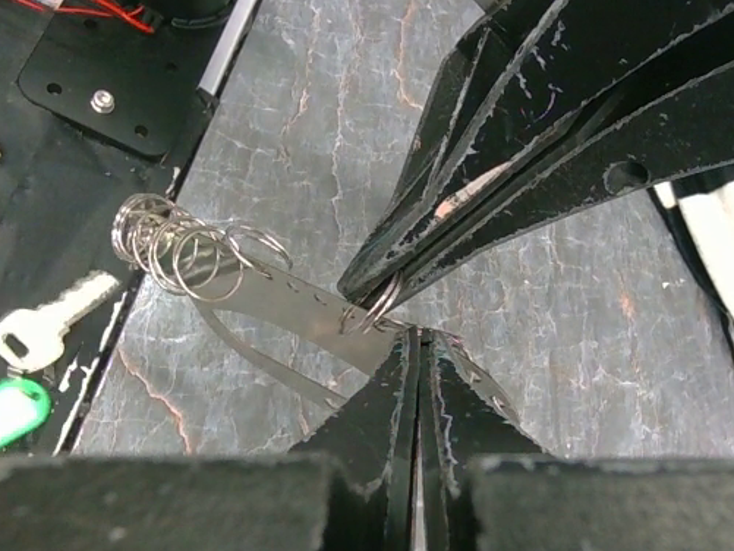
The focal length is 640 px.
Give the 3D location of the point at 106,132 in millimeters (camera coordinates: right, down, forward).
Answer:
(-123, -68, 312)

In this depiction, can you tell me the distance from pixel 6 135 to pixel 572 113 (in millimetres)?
265

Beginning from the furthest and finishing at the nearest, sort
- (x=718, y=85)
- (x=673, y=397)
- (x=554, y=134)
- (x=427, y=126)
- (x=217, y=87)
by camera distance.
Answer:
(x=673, y=397)
(x=217, y=87)
(x=427, y=126)
(x=554, y=134)
(x=718, y=85)

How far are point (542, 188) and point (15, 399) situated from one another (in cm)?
24.2

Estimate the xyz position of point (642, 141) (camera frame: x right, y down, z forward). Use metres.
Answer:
(0.055, -0.027, 0.120)

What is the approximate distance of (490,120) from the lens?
0.131 meters

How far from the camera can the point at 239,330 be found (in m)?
0.331

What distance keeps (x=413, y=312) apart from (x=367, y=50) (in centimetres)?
17.2

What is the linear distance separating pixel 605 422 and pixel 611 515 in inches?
17.79

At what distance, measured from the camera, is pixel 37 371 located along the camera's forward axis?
28.6 cm

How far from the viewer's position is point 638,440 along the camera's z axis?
17.87 inches

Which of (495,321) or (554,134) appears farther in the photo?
(495,321)

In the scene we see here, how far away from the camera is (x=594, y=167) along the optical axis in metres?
0.129

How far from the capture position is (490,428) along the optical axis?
0.087 m

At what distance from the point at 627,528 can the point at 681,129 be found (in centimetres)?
10.4

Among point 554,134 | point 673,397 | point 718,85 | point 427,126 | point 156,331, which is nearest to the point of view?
point 718,85

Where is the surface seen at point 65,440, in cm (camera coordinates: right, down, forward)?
(-12.9, 7.1, 28.5)

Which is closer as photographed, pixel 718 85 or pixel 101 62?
pixel 718 85

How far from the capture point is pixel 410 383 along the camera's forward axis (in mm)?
108

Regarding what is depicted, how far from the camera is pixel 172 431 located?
0.307 m

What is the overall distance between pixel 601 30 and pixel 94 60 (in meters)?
0.276

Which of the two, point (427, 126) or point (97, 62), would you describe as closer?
point (427, 126)

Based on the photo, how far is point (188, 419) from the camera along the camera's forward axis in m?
0.311
